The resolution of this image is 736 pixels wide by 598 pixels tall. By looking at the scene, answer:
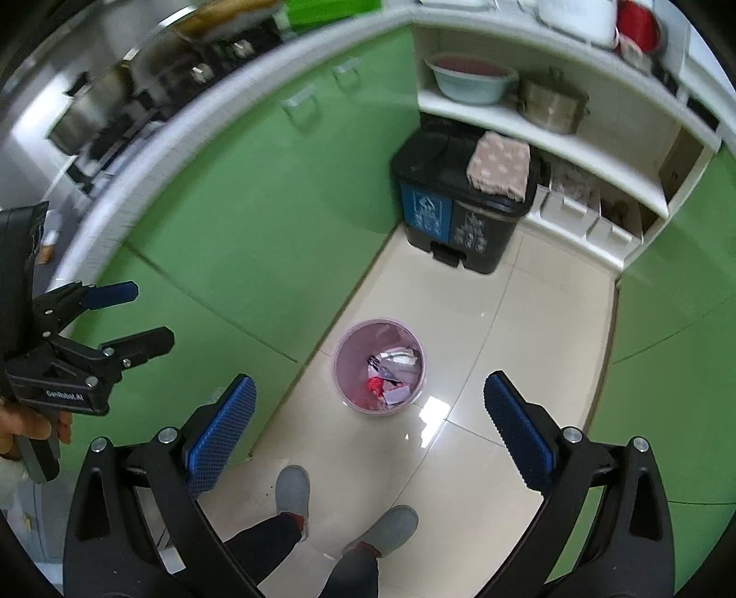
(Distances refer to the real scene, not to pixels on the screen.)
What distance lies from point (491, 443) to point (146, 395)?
2.833 feet

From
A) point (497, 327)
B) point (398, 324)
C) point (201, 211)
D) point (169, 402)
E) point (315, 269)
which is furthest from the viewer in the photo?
point (497, 327)

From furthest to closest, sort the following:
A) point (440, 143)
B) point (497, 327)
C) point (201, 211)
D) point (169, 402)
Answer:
point (497, 327) → point (440, 143) → point (169, 402) → point (201, 211)

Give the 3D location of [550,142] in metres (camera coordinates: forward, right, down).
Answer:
(0.629, 0.551, -0.470)

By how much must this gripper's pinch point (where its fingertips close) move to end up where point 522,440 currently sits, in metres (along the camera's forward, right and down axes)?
(-0.057, 0.048, 0.009)

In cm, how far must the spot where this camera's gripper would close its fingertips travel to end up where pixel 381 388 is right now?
64.9

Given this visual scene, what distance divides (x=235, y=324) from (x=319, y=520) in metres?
0.675

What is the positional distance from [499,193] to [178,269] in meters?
0.700

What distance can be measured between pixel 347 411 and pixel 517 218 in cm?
73.4

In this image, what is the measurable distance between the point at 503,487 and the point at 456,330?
53.8 centimetres

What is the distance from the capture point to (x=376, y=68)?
1.605ft

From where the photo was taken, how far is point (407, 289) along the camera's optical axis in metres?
0.969

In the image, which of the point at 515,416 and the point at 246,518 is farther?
the point at 246,518

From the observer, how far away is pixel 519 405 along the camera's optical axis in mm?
81

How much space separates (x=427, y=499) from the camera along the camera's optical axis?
0.668 metres

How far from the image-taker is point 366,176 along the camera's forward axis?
0.686m

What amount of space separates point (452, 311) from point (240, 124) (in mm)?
804

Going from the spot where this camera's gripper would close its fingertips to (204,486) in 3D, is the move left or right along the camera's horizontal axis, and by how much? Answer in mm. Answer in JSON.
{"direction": "left", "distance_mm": 49}

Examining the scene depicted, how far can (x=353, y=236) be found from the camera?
77.1 centimetres

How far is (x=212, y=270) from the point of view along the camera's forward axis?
402mm

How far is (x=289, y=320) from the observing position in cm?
67.6

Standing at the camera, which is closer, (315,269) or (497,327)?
(315,269)

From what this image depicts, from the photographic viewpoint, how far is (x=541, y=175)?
31.50 inches

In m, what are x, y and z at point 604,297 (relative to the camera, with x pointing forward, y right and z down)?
(0.819, 0.923, -0.001)

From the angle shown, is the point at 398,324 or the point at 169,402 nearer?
the point at 169,402

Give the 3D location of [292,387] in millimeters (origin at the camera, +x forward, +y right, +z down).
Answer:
(879, -248, 292)

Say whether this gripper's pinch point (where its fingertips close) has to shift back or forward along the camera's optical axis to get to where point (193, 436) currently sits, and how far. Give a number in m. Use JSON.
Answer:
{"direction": "back", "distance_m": 0.064}
